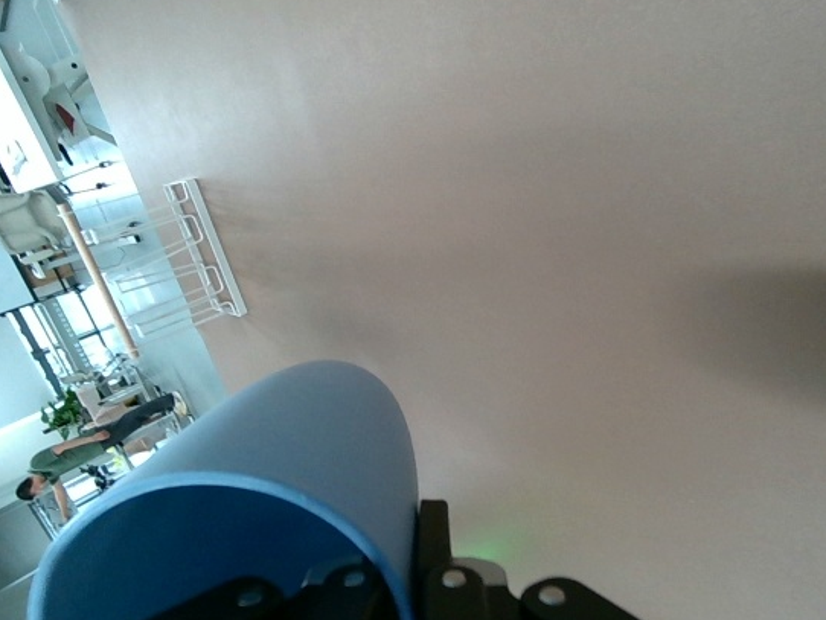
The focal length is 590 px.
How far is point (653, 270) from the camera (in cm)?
35.5
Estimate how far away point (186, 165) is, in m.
0.897
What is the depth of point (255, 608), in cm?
10.7
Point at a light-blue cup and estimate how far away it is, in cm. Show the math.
Pixel: (290, 482)
Edge pixels: (87, 509), (414, 523)
Size in pixels = sqrt((414 - 87)^2 + (523 - 509)^2) = 327 px
Actual size ≈ 6.8 cm
Depth = focal length * actual size / size in pixels = 590 * 6.8 / 327 = 12.3 cm
